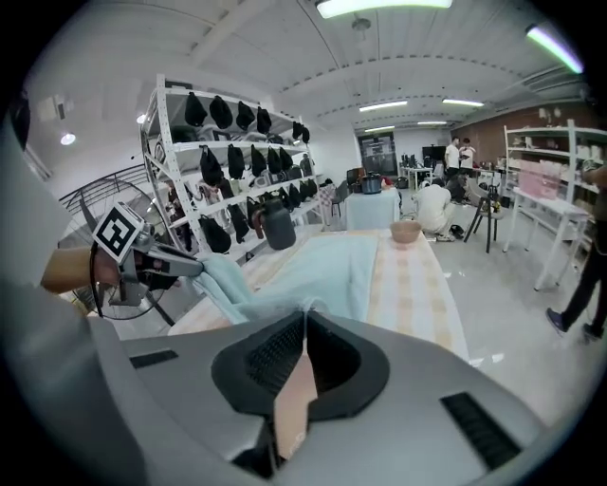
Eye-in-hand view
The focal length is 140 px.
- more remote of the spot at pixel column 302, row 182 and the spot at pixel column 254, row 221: The spot at pixel column 302, row 182
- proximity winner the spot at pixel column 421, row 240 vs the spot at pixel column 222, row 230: The spot at pixel column 421, row 240
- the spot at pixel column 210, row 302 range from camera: 406mm
